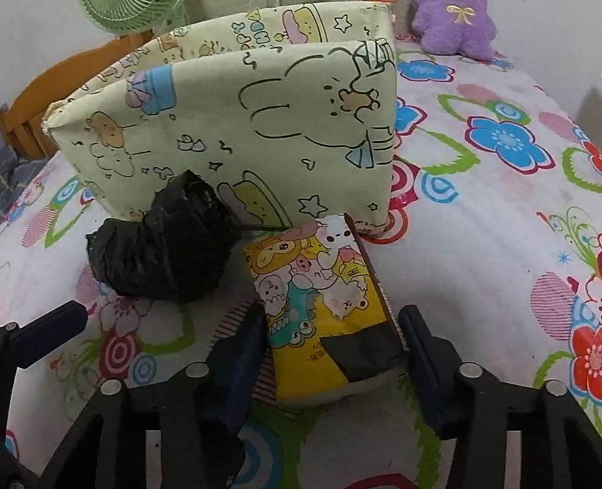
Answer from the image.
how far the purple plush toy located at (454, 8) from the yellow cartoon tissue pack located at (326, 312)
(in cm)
46.9
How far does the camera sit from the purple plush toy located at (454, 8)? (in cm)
29.9
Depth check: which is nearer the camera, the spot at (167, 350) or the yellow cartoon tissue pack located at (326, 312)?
yellow cartoon tissue pack located at (326, 312)
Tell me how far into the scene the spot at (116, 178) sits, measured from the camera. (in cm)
14.9
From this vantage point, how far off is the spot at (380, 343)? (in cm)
9.6
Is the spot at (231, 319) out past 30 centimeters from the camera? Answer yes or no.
No
